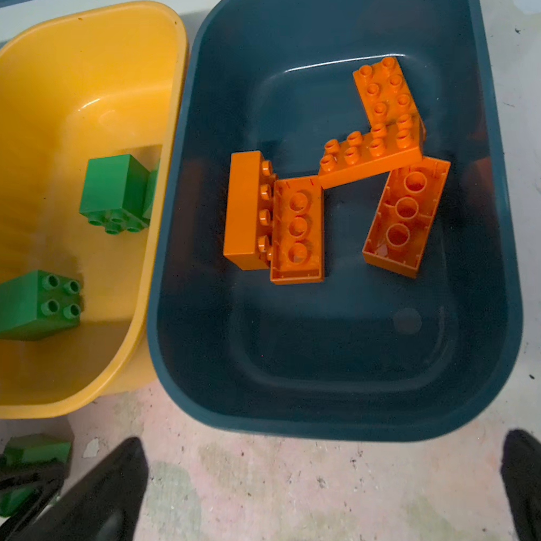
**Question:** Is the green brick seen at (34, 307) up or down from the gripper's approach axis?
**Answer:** down

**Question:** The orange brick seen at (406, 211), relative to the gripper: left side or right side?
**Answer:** right

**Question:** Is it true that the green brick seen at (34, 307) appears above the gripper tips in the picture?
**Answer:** yes

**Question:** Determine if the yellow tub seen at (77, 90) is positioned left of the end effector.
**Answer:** yes

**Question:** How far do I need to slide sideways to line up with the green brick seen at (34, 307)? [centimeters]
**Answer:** 17.5cm to the left

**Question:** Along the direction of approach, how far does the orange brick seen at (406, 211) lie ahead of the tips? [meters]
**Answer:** 0.134m

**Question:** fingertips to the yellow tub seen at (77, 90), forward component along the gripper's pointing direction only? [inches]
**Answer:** 10.2in

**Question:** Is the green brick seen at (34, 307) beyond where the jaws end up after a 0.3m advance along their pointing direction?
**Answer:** no

